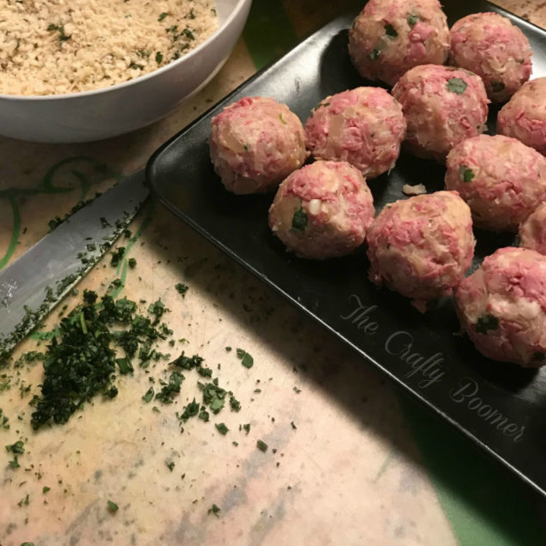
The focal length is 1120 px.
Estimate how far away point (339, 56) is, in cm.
49.0
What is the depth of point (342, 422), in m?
0.408
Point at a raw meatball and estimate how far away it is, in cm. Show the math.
Pixel: (422, 246)
Edges: (387, 287), (462, 198)
Size in the image = √((462 − 387)² + (287 − 198)²) = 116 px
Real size ≈ 4.2 cm
Depth = focal length × real size / size in the image = 1120 × 4.2 / 116 = 40.6 cm
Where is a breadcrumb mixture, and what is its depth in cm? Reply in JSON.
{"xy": [83, 23], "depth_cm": 48.4}
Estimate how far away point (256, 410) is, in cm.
40.9
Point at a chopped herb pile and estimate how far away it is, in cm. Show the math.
Pixel: (104, 362)
Edges: (46, 356), (236, 399)
Size in the image = √((236 − 46)² + (399 − 356)²) = 195 px
Real size ≈ 7.2 cm
Depth = focal length × real size / size in the image = 1120 × 7.2 / 195 = 41.4 cm
